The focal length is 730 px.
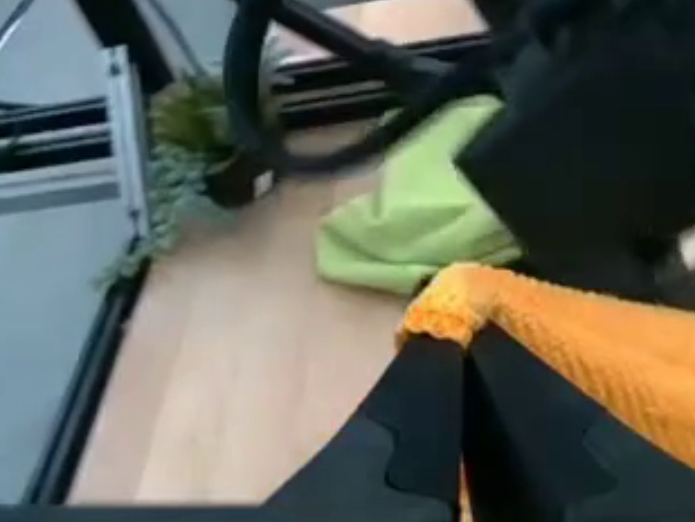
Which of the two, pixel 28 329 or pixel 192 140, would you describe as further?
pixel 28 329

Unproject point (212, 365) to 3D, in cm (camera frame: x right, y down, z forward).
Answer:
(-8.8, 6.8, 49.7)

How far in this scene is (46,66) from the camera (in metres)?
2.259

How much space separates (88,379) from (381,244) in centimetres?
21.9

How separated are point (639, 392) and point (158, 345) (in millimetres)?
457

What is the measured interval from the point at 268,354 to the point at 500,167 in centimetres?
35.9

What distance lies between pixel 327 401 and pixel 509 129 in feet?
1.080

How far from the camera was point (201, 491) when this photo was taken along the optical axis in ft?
1.436

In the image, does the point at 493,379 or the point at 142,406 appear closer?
the point at 493,379

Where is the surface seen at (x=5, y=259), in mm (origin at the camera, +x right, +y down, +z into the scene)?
(-792, -5, 1772)

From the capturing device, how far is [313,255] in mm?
533

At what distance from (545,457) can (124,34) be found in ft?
1.913

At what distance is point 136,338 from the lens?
0.534 m

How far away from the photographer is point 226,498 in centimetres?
42.9

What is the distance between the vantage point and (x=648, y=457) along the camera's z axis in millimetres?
65

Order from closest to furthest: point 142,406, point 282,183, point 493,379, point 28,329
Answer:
point 493,379 → point 142,406 → point 282,183 → point 28,329

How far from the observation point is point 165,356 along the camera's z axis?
0.514m

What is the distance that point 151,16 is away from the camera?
597 mm

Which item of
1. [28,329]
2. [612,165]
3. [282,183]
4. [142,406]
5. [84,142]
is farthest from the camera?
[28,329]

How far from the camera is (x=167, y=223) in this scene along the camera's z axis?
592 mm

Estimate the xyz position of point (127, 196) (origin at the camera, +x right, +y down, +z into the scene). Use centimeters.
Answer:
(-17.4, -5.2, 59.6)

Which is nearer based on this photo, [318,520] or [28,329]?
[318,520]
